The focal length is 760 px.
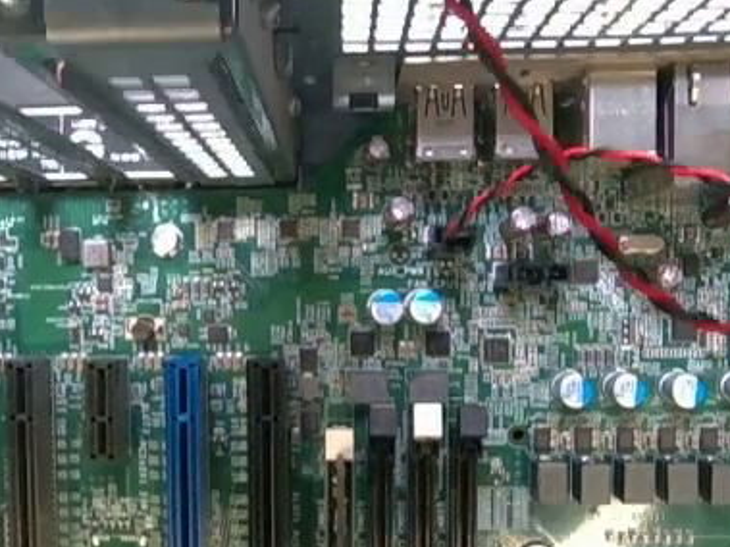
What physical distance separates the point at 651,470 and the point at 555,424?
2.4 centimetres

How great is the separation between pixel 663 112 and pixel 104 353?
0.143 m

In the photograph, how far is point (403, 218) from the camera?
182mm

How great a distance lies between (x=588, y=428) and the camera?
193mm

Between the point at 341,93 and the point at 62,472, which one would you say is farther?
the point at 62,472

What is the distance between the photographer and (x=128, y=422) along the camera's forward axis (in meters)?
0.186

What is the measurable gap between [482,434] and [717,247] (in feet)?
0.255

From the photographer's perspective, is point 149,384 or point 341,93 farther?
point 149,384

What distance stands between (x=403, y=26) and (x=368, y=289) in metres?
0.070

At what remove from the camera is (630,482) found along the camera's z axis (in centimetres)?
18.7

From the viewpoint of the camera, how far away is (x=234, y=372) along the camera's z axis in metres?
0.192

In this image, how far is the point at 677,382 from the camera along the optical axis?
0.186m

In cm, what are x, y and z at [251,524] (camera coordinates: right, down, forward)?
(-2.8, 6.3, 18.4)

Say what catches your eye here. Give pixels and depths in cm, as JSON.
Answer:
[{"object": "motherboard", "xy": [257, 341], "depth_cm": 19.2}]

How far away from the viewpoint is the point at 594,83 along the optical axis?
16.8cm

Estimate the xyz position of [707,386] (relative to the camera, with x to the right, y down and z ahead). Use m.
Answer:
(0.085, 0.028, 0.195)

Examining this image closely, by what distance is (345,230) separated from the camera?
19.4cm
